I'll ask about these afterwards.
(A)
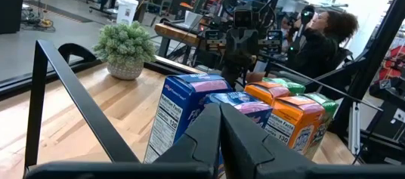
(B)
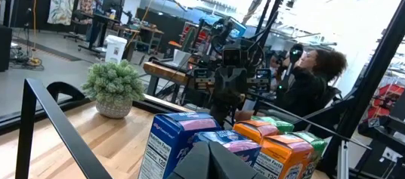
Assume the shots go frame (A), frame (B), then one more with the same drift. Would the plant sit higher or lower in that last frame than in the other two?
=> Lower
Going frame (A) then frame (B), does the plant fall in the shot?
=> Yes
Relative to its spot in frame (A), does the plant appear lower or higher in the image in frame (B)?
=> Lower
